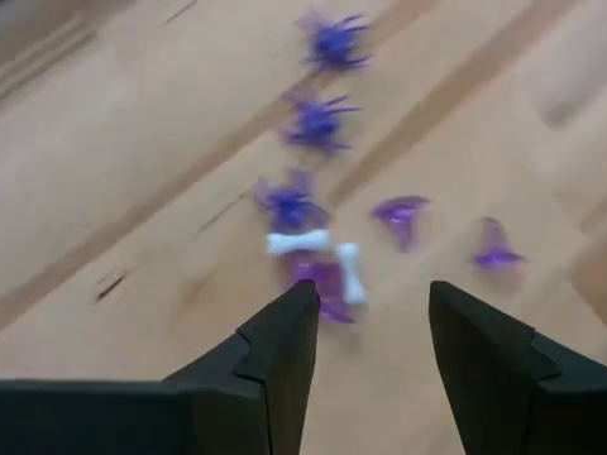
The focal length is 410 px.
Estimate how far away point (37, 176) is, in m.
0.15
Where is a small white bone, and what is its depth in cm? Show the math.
Location: (311, 240)
Endpoints: (266, 245), (329, 239)
Size in pixels = √((329 - 266)² + (245 - 239)²) = 63 px
Real size ≈ 2.6 cm
Distance from the camera = focal length × real size / size in pixels = 410 × 2.6 / 63 = 16.9 cm
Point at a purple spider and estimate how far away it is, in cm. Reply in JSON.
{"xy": [286, 201], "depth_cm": 16.9}
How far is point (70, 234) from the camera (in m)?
0.15
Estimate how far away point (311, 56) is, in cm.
17.6
